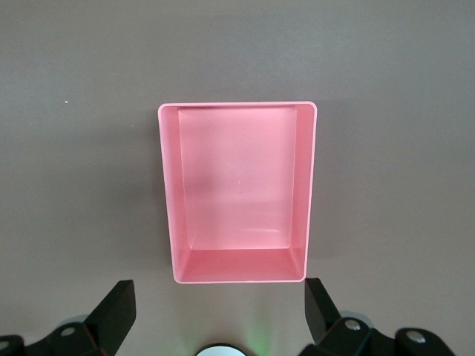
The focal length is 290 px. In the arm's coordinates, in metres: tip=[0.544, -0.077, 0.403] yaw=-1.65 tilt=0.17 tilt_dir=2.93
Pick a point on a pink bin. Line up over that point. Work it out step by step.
Pink bin: pixel (238, 159)
Going straight down, the gripper lands at: (235, 150)
Gap right in the picture ≈ 0.004 m
Gap up in the picture ≈ -0.018 m
Picture right, in the arm's axes = (cos(yaw), sin(yaw)) = (cos(-1.65), sin(-1.65)) = (-0.079, -0.997)
Picture up, in the arm's axes = (-sin(yaw), cos(yaw)) = (0.997, -0.079)
Move = gap right × picture right + gap up × picture up = 0.004 × (-0.079, -0.997) + (-0.018) × (0.997, -0.079) = (-0.018, -0.003) m
Target = tip + move = (0.544, -0.077) + (-0.018, -0.003) = (0.526, -0.080) m
Length of the move = √((-0.018)² + (-0.003)²) = 0.018 m
Lined up before the move (within 0.02 m)? 0.018 < 0.02, so yes
